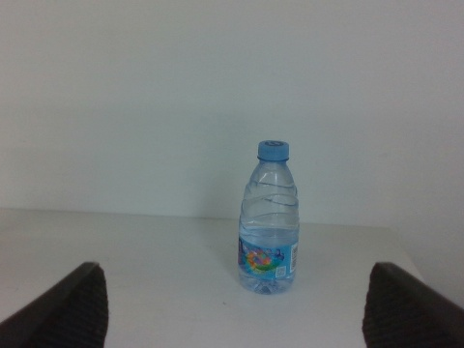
> Does the bottle at (x=269, y=208) appear on the left or right relative to the tool tip?
Should be right.
> Would the hand remain short of the bottle at (x=269, y=208) following a 70cm forward move along its axis?
no
